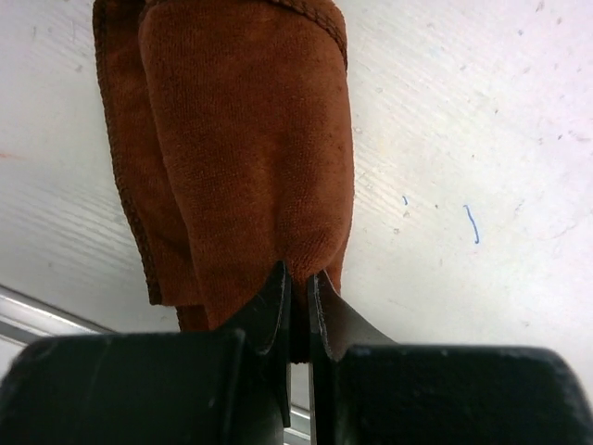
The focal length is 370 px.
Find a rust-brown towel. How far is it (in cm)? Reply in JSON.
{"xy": [225, 92], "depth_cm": 15.2}
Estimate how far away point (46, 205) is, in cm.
17.2
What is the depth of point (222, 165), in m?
0.151
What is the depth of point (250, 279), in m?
0.149
